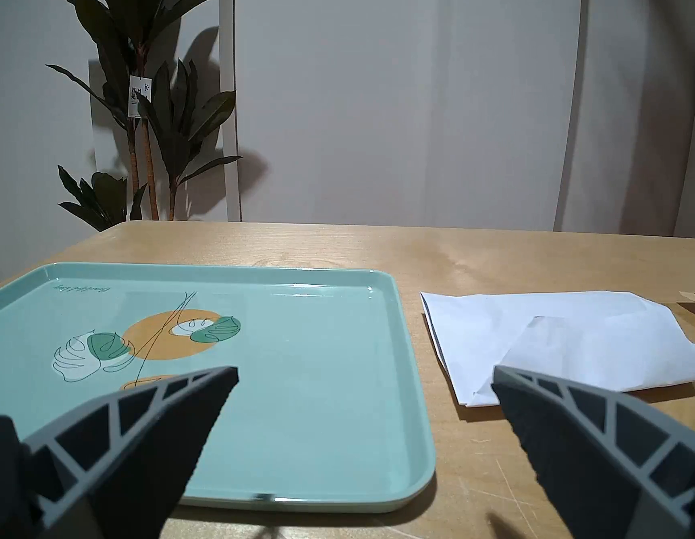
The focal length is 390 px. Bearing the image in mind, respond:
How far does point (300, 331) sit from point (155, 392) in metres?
0.20

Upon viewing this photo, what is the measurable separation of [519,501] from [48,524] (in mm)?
168

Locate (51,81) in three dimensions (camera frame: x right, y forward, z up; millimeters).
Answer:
(-1243, 1457, 774)

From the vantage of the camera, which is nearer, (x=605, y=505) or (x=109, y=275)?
(x=605, y=505)

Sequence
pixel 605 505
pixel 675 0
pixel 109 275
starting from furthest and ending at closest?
pixel 675 0 → pixel 109 275 → pixel 605 505

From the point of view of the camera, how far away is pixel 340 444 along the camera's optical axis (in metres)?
0.18

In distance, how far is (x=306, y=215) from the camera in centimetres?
169.9

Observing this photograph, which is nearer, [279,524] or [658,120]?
[279,524]

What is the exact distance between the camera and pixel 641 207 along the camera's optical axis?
1720mm

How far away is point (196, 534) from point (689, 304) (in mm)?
441

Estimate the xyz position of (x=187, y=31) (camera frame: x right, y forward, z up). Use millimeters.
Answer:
(-554, 1260, 813)

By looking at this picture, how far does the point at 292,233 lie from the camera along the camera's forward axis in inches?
20.64

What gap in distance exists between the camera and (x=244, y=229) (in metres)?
0.54

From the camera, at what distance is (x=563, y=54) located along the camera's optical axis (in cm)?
131.4

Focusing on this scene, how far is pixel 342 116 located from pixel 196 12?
0.64m

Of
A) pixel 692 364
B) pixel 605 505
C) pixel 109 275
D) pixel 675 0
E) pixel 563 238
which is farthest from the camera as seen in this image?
pixel 675 0

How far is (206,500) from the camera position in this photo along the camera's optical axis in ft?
0.48

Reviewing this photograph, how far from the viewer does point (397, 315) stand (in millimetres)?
286

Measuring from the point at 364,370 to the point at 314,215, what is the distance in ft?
4.91

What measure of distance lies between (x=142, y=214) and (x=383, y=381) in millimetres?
1390

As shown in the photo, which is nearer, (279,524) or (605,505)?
(605,505)

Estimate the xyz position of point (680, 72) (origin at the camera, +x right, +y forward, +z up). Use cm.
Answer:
(156.3, 150.3, 93.1)

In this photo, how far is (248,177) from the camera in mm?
1640
